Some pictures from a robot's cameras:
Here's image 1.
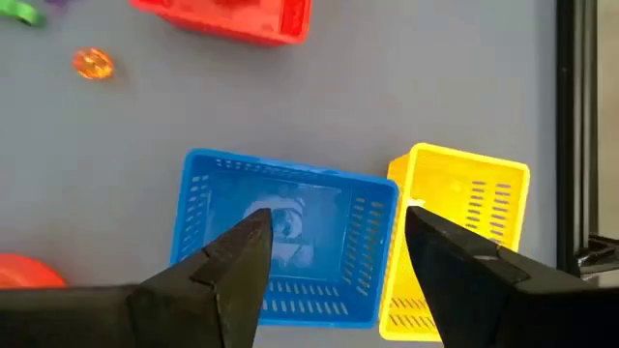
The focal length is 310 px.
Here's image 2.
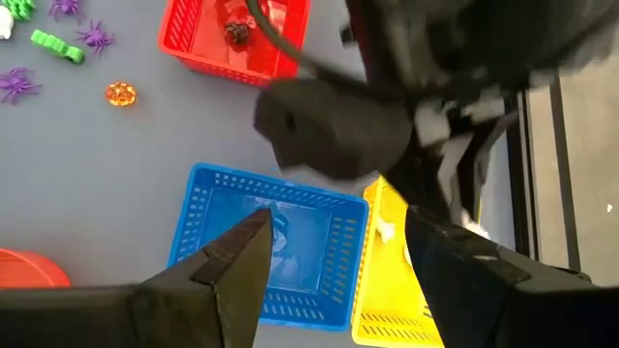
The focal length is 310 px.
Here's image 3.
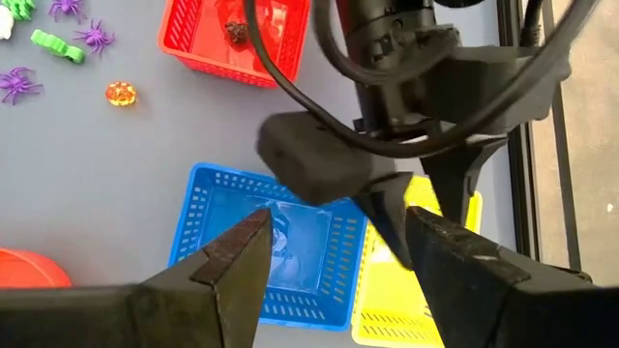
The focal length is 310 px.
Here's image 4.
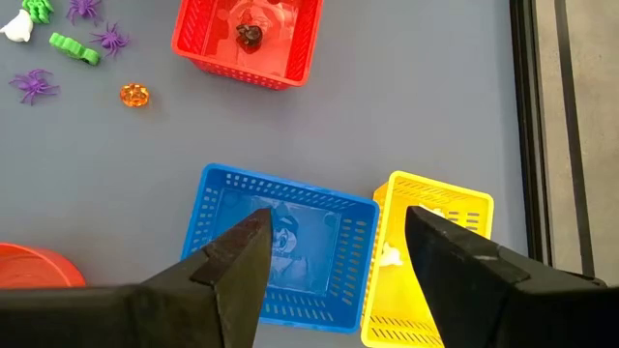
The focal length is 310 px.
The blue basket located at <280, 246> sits 30.6 cm from the camera.
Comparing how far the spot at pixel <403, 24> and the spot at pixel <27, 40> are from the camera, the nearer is the spot at pixel <27, 40>.
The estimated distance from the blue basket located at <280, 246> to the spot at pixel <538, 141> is 33.4 cm.
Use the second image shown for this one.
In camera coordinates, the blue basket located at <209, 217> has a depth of 29.3 cm.
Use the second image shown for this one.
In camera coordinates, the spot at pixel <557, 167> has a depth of 150.3 cm.
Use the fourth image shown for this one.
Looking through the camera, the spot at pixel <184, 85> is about 30.2 cm away.
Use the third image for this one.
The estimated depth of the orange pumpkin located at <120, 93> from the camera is 27.5 cm.
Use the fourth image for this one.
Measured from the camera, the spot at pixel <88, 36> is 28.5 cm away.
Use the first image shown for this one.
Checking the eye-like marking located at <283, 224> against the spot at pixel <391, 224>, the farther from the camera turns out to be the eye-like marking located at <283, 224>.
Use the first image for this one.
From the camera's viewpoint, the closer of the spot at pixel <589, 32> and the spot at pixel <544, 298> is the spot at pixel <544, 298>.
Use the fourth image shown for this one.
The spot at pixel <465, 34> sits 38.8 cm from the camera.
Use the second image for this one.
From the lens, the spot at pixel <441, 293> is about 8.3 cm away.
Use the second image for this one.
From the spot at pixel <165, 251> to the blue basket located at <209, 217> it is 4.7 cm.
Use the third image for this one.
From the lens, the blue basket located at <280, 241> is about 30.8 cm away.
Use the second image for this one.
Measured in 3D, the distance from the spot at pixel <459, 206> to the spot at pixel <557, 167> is 173.5 cm.
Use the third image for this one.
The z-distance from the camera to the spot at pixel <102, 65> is 28.3 cm.
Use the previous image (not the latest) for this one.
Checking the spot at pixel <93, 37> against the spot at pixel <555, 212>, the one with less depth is the spot at pixel <93, 37>.
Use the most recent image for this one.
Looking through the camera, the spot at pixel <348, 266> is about 28.9 cm away.
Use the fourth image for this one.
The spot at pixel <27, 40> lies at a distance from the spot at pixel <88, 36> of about 4.5 cm.
